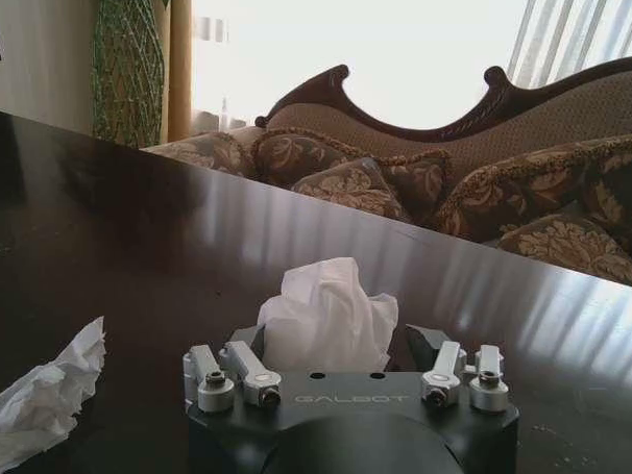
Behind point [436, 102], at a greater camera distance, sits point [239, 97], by 0.4 meters.
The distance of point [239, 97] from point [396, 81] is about 0.9 meters.
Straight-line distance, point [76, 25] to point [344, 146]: 1.9 meters.
